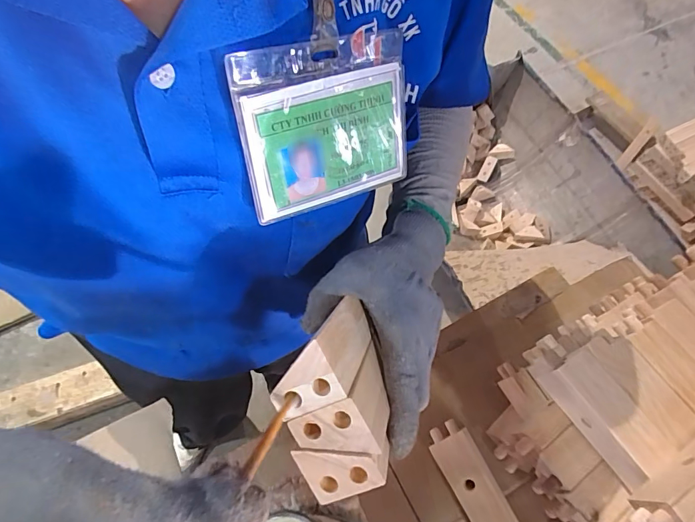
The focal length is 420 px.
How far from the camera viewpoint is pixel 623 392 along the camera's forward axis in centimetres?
32.8

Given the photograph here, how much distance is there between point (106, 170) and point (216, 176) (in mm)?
50

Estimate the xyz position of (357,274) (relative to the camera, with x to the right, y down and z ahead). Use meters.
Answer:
(0.006, 0.009, 0.276)

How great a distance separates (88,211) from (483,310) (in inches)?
17.43

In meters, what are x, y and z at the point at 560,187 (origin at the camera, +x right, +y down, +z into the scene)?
(0.656, -0.225, 1.280)

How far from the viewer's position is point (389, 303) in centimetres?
27.7

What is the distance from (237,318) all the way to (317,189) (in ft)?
0.43

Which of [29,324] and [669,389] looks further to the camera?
[29,324]

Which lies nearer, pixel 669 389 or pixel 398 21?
pixel 398 21

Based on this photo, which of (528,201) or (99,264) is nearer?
(99,264)

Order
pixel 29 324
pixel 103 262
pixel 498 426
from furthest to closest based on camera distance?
1. pixel 29 324
2. pixel 498 426
3. pixel 103 262

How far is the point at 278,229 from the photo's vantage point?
0.25 meters

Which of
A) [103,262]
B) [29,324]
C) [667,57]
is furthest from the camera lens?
[667,57]

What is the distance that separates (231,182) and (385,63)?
0.352ft

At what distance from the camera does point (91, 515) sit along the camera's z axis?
0.11 metres

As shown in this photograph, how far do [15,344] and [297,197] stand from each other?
134.8cm

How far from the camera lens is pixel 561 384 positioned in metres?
0.34

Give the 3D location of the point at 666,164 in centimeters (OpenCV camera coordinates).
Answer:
(100.8, -30.4, 131.3)

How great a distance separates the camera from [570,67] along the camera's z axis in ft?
6.03

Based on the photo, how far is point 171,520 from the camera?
0.385 feet

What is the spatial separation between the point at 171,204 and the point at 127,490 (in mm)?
145

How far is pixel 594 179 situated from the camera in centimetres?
119.0

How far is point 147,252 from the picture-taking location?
224 millimetres
